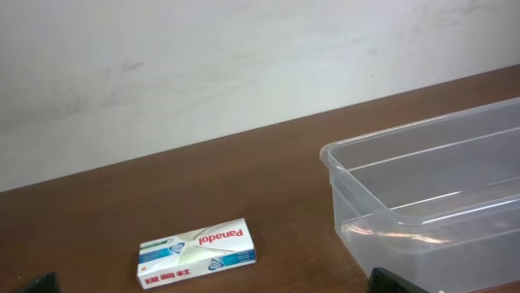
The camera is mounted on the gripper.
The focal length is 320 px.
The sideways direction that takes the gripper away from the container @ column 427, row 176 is left.
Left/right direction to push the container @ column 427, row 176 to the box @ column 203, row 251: left.
